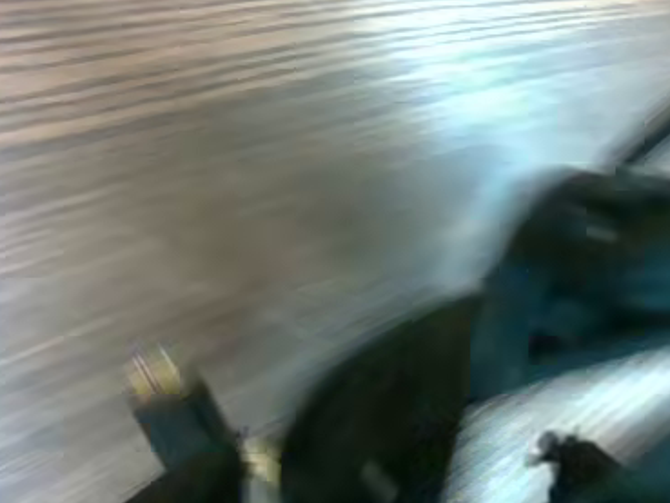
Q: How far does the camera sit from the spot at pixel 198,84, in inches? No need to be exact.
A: 6 in
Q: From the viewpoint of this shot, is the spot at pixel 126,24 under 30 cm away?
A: yes
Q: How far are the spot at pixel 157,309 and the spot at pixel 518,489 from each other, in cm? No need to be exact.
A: 18 cm
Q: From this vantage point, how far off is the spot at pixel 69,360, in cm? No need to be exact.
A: 15 cm
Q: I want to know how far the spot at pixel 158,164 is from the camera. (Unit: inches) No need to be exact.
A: 6 in
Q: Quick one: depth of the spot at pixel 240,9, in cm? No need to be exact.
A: 16 cm
